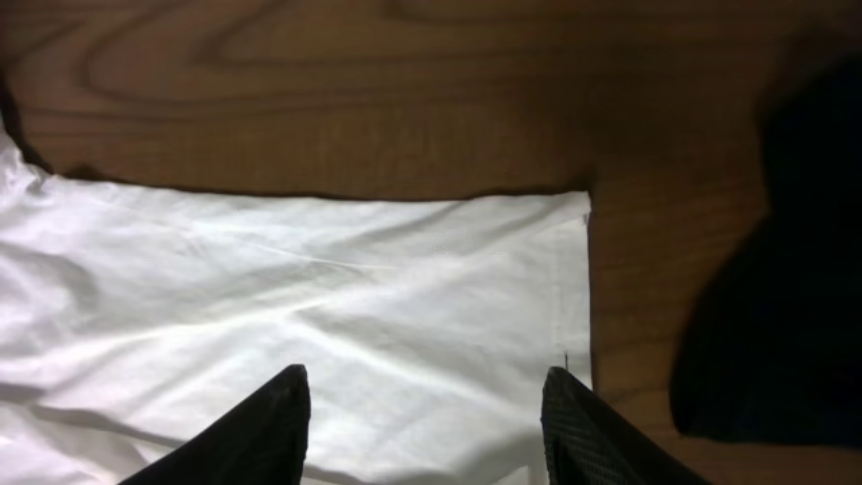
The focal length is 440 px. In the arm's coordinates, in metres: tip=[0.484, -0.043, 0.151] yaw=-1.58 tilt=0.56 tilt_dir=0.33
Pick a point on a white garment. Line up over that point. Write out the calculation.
White garment: pixel (178, 291)
Spot straight below the gripper: (485, 327)
Gap right in the picture ≈ -0.205 m
Gap up in the picture ≈ 0.018 m
Picture right, in the arm's axes = (cos(yaw), sin(yaw)) = (cos(-1.58), sin(-1.58)) = (-0.009, -1.000)
Picture up, in the arm's axes = (-sin(yaw), cos(yaw)) = (1.000, -0.009)
Move = gap right · picture right + gap up · picture up = -0.205 · (-0.009, -1.000) + 0.018 · (1.000, -0.009) = (0.020, 0.205) m
Goal = tip + move = (0.484, -0.043) + (0.020, 0.205) = (0.504, 0.162) m
Distance to move = √(0.020² + 0.205²) = 0.206 m
Lined up before the move (within 0.02 m)? 0.206 ≥ 0.02, so no
